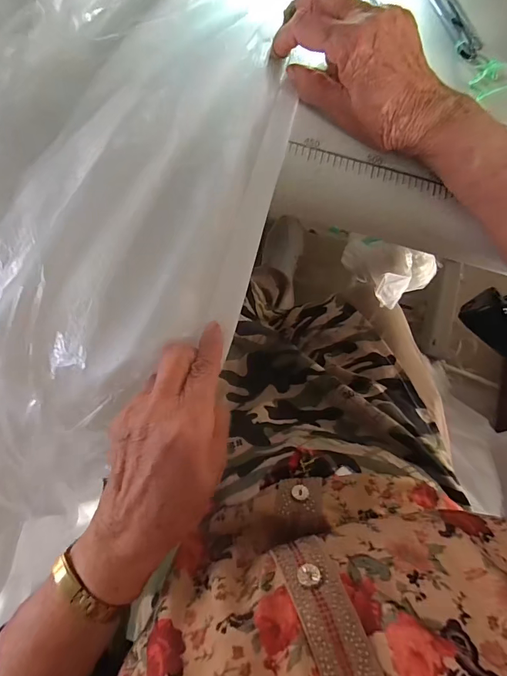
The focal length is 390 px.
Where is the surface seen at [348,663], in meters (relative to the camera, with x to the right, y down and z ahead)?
(0.044, 0.150, 0.189)

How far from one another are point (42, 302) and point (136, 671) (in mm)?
215

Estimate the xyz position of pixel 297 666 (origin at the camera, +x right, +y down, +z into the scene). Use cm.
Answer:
(2.0, 14.9, 18.5)

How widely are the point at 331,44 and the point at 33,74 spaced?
201mm

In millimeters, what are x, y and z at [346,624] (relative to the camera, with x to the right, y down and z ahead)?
(46, 140, 200)

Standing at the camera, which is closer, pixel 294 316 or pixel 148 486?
pixel 148 486

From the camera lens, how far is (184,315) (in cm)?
26.5

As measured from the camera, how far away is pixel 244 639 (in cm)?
19.4

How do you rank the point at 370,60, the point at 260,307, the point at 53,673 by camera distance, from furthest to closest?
the point at 260,307 → the point at 370,60 → the point at 53,673

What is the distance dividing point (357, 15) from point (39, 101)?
0.223 metres

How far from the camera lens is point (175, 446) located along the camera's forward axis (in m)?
0.219

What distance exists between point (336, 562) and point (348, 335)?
33.3 centimetres

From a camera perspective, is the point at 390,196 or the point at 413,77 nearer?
the point at 413,77

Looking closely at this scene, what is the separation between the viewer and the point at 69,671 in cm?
22.2

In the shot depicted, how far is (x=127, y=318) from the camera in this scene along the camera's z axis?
0.831 feet

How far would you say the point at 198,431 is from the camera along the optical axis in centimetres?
22.3

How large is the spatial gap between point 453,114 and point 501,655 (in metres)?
0.300

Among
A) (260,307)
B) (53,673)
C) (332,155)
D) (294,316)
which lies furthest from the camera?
(260,307)

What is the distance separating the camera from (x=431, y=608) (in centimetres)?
20.3

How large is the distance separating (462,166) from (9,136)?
30.9cm

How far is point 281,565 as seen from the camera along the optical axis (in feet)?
0.746

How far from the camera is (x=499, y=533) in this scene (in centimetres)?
24.3

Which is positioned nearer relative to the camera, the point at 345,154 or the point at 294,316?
the point at 345,154
